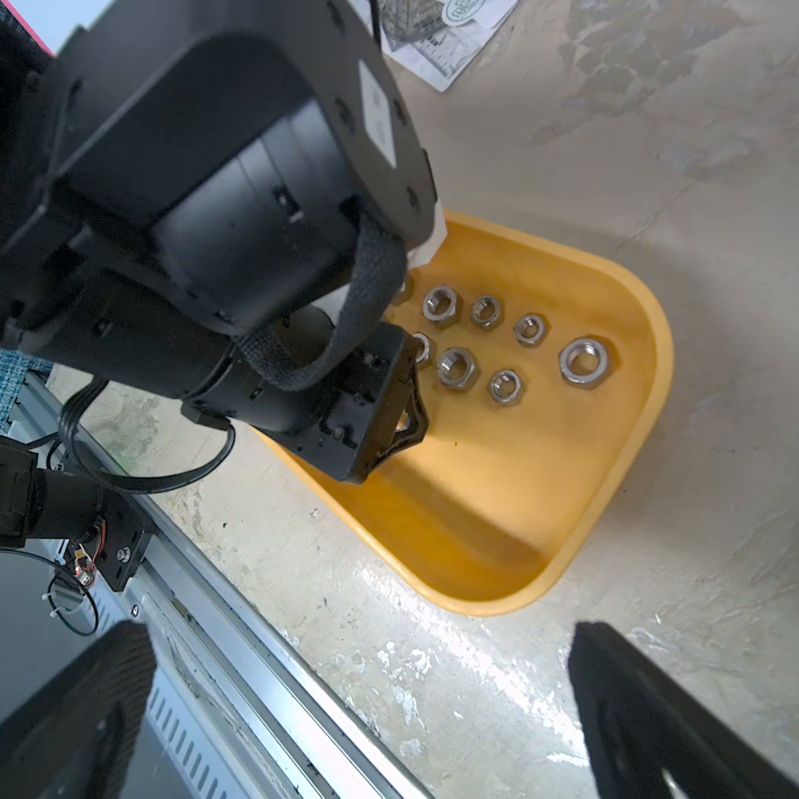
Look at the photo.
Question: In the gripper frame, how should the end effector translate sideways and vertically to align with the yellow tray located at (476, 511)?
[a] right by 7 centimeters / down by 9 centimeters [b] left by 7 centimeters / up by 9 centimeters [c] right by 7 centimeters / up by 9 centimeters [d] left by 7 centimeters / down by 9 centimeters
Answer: a

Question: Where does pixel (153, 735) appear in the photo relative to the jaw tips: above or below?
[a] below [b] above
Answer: a

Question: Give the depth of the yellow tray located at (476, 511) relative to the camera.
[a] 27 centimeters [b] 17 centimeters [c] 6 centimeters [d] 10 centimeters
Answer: a

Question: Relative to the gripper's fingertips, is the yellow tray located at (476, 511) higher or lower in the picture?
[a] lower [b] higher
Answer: b

